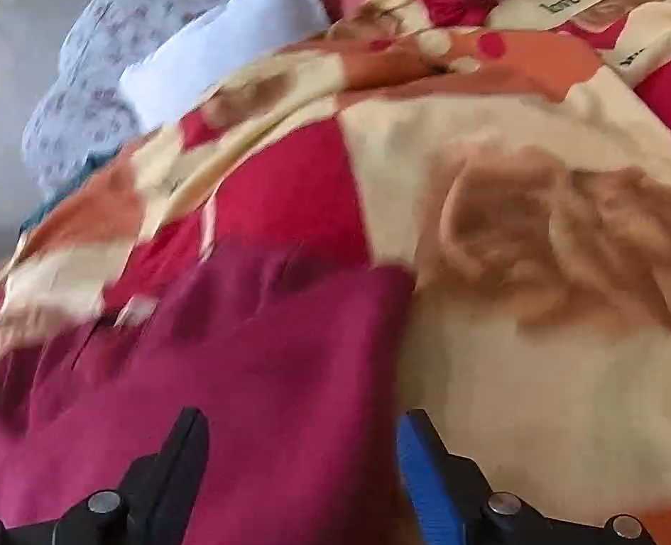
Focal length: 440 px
When you look at this picture and think about how far things are from the camera, which would you say is nearer, the surface at <464, 507> or the surface at <490, 218>?
1) the surface at <490, 218> 2) the surface at <464, 507>
2
Estimate the distance from the camera to the surface at <69, 358>.
1) 13.3 cm 2) 29.3 cm
2
Give the depth of the surface at <69, 492> relative to the camera.
1) 42.6 cm 2) 19.5 cm 3) 8.9 cm
2
Compare the depth of the surface at <441, 61> and the surface at <390, 187>. Which is farther?
1) the surface at <441, 61> 2) the surface at <390, 187>
1
Compute the depth of the surface at <417, 152> in camera coordinates.
1) 19.5 cm 2) 28.0 cm 3) 40.3 cm
2
Say how far the surface at <464, 507> is from the surface at <417, 152>.
1) 14.0 cm 2) 8.1 cm 3) 24.2 cm 4) 42.0 cm
3
I need the actual distance from the surface at <69, 358> to the surface at <490, 218>, not the on-screen one.
1) 16.4 cm 2) 31.8 cm
2
